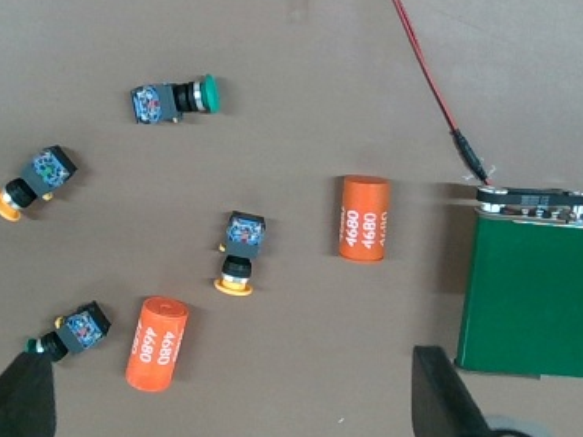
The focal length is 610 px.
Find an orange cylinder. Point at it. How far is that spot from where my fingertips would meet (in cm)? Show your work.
Where the fingertips would meet: at (237, 362), depth ≈ 16.4 cm
Orange cylinder: at (164, 315), depth ≈ 59.3 cm
Forward = object depth - fingertip depth = 59.3 - 16.4 = 42.9 cm
Right of the fingertips ≈ -9.8 cm
Down from the fingertips ≈ 11.6 cm
Distance = √(forward² + right² + down²) = √(42.9² + (-9.8)² + 11.6²) = 45.5 cm
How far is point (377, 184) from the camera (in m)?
0.58
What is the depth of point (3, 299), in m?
0.62
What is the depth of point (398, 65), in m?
0.61
